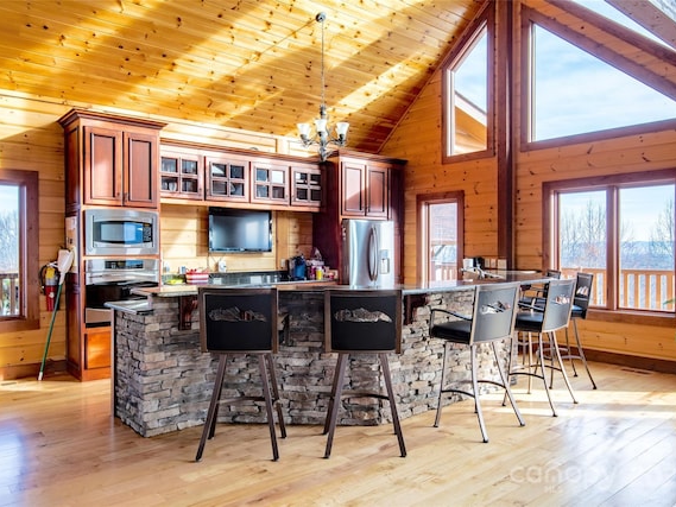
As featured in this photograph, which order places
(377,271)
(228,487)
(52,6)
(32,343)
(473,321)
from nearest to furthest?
1. (228,487)
2. (473,321)
3. (52,6)
4. (32,343)
5. (377,271)

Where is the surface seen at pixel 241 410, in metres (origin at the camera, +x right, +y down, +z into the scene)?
(-0.68, 1.10, 3.67)

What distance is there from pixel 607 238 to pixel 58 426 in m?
5.36

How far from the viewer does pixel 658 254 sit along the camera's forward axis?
17.3ft

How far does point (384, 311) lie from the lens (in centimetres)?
298

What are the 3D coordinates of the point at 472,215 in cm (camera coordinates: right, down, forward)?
(172, -49, 667)

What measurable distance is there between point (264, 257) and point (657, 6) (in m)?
4.84

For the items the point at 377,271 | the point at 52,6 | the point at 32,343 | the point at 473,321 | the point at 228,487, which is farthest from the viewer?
the point at 377,271

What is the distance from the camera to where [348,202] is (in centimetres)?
682

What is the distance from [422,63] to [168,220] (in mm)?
3811

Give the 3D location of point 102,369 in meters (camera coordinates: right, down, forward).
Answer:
(-2.25, 1.11, 4.99)

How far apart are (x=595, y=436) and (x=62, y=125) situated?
17.6 feet

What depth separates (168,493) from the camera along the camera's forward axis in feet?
8.51

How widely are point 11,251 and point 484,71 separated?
5.79 m

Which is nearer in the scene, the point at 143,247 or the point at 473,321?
the point at 473,321

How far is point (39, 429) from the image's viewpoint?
140 inches

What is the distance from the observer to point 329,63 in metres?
6.19

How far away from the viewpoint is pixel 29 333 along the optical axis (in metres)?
5.16

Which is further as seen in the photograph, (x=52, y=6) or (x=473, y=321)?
(x=52, y=6)

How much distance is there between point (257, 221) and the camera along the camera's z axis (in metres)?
6.48

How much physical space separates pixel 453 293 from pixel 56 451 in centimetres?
295

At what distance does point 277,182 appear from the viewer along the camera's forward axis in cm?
647
